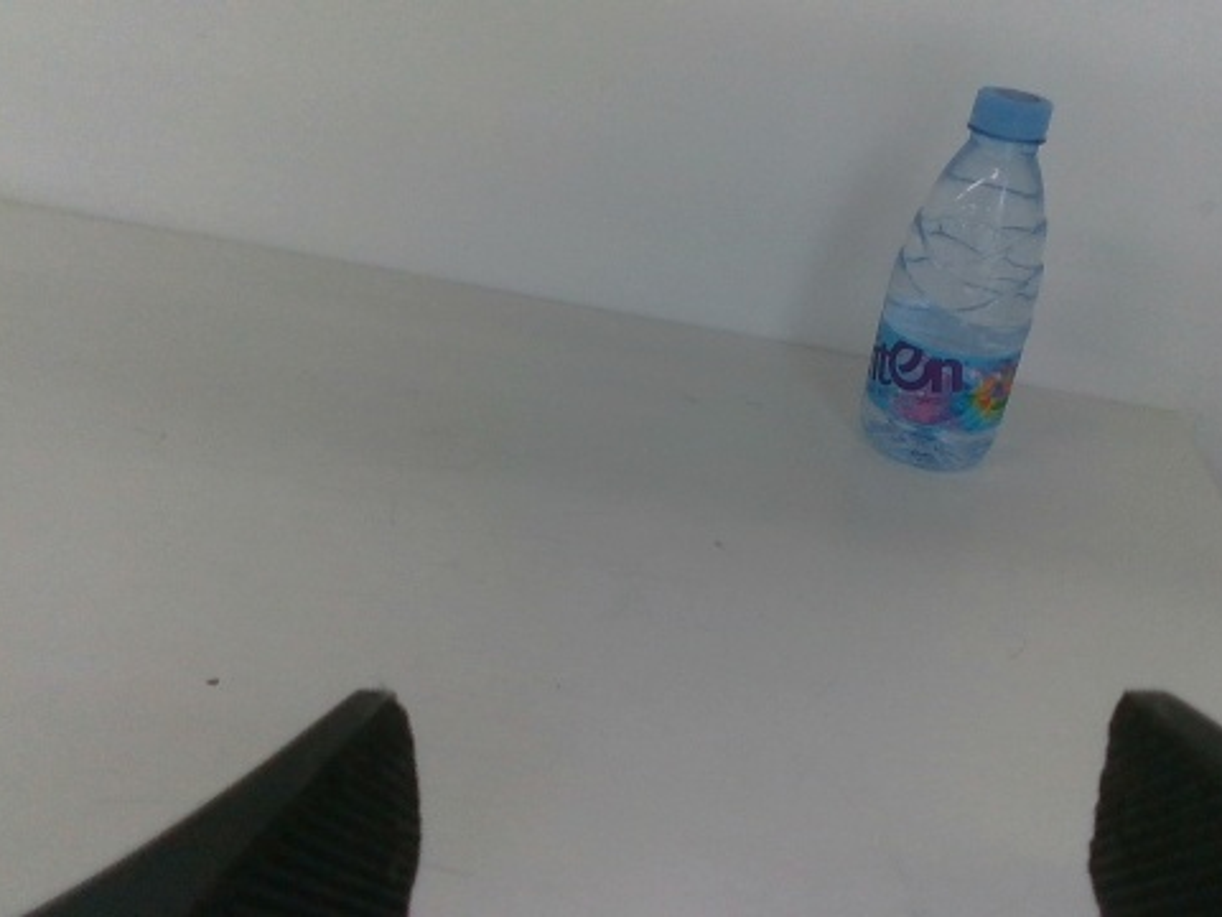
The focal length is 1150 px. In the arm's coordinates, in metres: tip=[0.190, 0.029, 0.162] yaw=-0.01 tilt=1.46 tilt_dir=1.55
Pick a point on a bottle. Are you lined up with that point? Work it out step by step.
Bottle: pixel (955, 314)
Spot straight below the gripper: below the image
Error right in the image: about 0.111 m
Error up in the image: about 0.386 m
Image right, in the arm's axes = (cos(yaw), sin(yaw)) = (cos(-0.01), sin(-0.01)) = (1.000, -0.010)
Image up, in the arm's axes = (-sin(yaw), cos(yaw)) = (0.010, 1.000)
Move = error right * image right + error up * image up = 0.111 * (1.000, -0.010) + 0.386 * (0.010, 1.000) = (0.115, 0.385) m
Goal = tip + move = (0.190, 0.029) + (0.115, 0.385) = (0.305, 0.414) m
Distance to move = sqrt(0.115^2 + 0.385^2) = 0.402 m
Lined up (within 0.02 m)? 0.402 >= 0.02, so no
